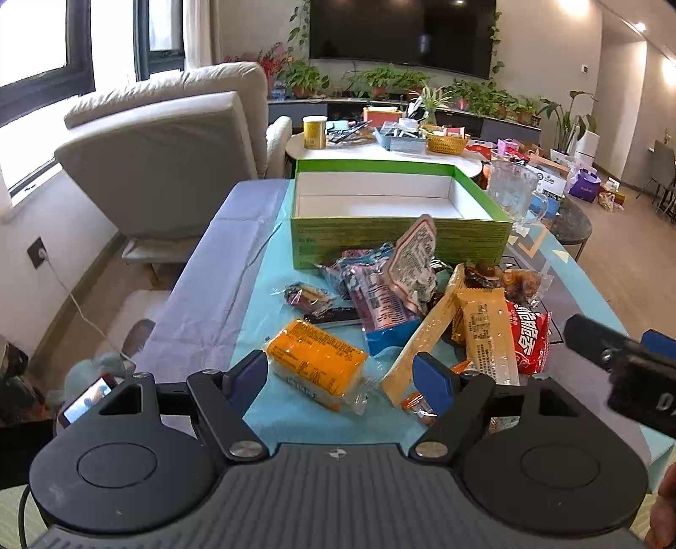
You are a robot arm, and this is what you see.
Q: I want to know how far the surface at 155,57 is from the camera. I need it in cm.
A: Roughly 137.9 cm.
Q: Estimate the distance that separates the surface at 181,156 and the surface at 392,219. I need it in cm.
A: Roughly 57.6 cm.
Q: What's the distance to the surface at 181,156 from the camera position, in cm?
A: Roughly 64.3 cm.
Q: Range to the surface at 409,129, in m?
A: Roughly 1.040 m.
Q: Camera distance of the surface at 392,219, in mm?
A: Roughly 338 mm.
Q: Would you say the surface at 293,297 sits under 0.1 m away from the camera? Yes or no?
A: No.
